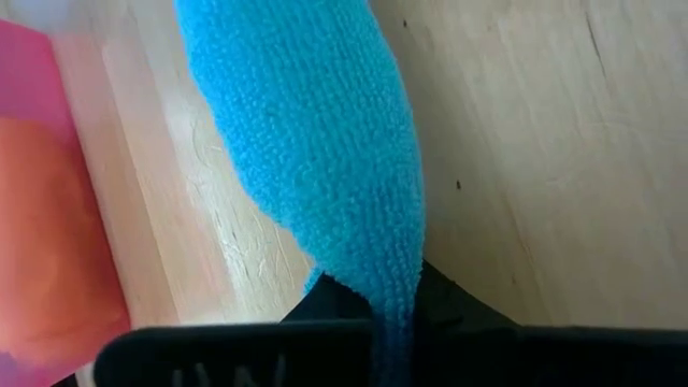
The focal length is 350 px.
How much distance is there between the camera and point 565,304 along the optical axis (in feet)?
0.23

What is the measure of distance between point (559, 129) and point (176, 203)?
13.8 cm

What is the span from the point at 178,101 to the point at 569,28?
126mm

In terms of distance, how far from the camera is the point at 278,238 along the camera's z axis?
0.12 m

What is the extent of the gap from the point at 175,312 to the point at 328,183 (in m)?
0.12

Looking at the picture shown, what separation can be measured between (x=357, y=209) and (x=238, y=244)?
65 millimetres

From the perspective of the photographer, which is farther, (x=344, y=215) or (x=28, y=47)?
(x=28, y=47)

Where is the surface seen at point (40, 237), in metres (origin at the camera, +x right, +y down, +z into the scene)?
(-0.155, 0.020, 0.174)

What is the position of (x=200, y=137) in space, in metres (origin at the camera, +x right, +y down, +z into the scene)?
(-0.054, -0.022, 0.129)

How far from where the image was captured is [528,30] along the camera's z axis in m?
0.07

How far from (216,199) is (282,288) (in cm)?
4.2

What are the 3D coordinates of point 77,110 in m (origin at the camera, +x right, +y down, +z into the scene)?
(-0.142, -0.046, 0.182)

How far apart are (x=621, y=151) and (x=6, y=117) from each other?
24.9 centimetres

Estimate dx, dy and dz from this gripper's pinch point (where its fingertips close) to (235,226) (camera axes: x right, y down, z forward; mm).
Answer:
(-51, -8, 17)

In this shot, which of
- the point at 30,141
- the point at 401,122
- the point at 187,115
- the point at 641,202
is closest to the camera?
the point at 641,202

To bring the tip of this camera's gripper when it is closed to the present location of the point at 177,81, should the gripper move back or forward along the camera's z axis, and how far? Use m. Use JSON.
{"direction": "forward", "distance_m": 0.021}

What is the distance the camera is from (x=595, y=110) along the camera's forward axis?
0.06 meters

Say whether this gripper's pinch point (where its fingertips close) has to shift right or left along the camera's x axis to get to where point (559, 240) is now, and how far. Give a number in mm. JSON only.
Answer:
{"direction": "right", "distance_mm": 32}

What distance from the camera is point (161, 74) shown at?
0.14 meters

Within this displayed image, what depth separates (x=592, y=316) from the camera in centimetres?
6.9

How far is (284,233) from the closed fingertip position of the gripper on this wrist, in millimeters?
32

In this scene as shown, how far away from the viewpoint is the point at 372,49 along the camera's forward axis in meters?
0.08

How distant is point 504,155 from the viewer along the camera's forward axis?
0.07 metres

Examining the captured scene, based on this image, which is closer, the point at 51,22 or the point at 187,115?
the point at 187,115

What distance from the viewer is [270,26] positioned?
85 mm

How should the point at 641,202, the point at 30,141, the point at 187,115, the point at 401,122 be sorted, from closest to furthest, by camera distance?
the point at 641,202 < the point at 401,122 < the point at 187,115 < the point at 30,141
